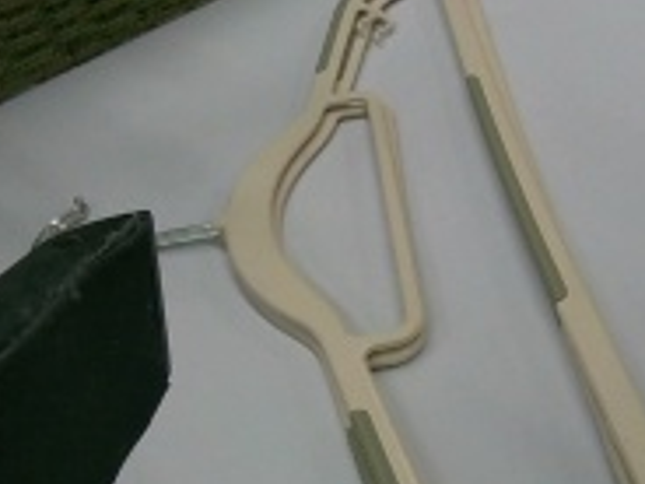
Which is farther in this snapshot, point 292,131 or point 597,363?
point 292,131

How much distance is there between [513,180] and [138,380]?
0.241 meters

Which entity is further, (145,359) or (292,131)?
(292,131)

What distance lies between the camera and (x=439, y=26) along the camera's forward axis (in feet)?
1.366

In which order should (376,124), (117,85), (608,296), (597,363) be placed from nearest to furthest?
(597,363) → (608,296) → (376,124) → (117,85)

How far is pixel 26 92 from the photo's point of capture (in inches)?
17.39

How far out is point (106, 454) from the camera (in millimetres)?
83

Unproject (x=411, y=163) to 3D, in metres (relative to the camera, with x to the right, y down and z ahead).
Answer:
(0.040, -0.035, 0.331)

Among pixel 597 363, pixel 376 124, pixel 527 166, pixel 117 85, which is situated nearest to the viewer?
pixel 597 363

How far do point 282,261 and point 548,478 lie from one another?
0.130 m

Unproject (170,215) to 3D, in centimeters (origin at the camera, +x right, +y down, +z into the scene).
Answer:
(-6.3, -1.2, 33.8)

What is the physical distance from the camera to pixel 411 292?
0.272 metres

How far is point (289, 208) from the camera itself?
1.069 feet

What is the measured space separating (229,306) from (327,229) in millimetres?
50

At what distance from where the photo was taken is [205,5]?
485mm

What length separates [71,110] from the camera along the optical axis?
0.418 m

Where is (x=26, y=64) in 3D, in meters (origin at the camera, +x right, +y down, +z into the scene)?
(-0.158, -0.097, 0.435)

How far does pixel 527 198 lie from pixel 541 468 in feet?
0.378

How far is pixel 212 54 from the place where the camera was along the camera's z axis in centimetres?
43.6

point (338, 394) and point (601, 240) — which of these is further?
point (601, 240)

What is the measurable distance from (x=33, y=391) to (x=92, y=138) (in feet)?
1.120

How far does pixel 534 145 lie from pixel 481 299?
0.302 ft

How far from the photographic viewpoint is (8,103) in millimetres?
436
